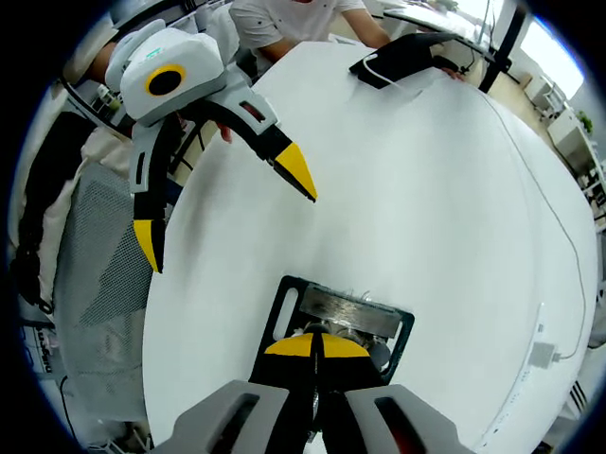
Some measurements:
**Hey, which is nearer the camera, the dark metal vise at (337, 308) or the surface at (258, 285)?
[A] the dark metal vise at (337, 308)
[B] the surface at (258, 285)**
A

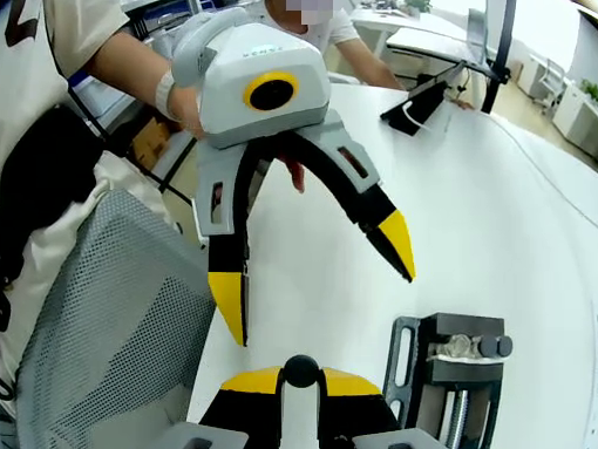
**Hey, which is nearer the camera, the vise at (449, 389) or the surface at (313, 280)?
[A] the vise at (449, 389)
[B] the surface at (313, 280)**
A

